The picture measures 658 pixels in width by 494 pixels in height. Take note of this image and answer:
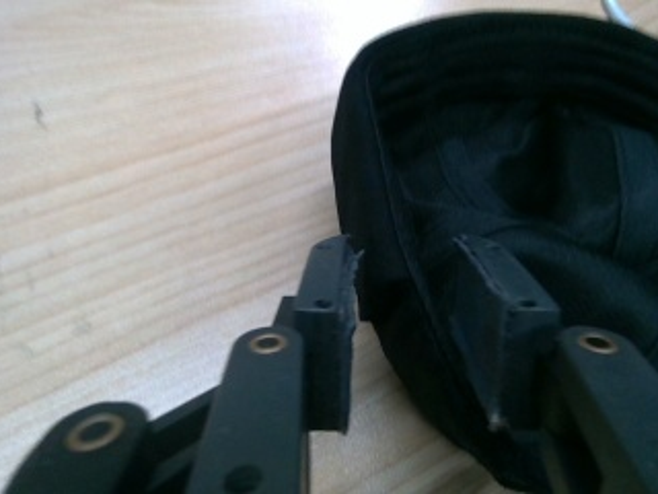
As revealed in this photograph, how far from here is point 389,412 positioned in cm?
13.3

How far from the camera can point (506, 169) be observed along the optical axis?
0.554ft

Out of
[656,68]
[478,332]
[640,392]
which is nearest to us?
[640,392]

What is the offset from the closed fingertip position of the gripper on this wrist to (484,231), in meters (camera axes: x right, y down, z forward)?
(0.027, -0.012, 0.010)

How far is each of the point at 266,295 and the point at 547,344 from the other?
0.099 m

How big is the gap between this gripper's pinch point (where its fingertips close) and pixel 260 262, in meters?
0.061

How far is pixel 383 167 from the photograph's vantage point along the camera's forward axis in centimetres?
9.6

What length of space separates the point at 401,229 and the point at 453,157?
0.093 m

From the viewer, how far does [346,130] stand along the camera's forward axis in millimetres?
109

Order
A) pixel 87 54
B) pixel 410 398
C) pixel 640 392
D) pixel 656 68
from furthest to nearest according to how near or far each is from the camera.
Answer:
pixel 87 54
pixel 656 68
pixel 410 398
pixel 640 392

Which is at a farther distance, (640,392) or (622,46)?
(622,46)

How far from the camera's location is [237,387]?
0.060 m

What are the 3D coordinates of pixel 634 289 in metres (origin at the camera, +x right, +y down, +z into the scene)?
(0.080, 0.011, 0.112)

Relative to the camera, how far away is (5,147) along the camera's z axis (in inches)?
7.07

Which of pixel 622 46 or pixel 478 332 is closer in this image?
pixel 478 332

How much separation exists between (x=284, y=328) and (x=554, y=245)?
8.2 centimetres

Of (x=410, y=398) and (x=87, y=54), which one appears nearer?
(x=410, y=398)

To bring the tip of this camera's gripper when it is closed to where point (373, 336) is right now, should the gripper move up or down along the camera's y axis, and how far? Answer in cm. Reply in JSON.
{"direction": "down", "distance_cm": 2.1}

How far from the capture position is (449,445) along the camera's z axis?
12.8cm

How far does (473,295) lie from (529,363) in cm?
1.8

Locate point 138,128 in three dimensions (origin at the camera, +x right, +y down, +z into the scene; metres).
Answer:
(-0.078, -0.049, 0.188)

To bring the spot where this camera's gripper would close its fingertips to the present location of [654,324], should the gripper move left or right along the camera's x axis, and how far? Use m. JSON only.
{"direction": "right", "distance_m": 0.064}

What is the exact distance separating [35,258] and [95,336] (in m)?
0.038

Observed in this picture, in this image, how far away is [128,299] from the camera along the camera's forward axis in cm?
14.9

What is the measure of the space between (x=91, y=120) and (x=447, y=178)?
0.479ft

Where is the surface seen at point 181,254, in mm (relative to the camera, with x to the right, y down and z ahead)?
(-51, 3, 159)

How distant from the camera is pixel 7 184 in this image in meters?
0.171
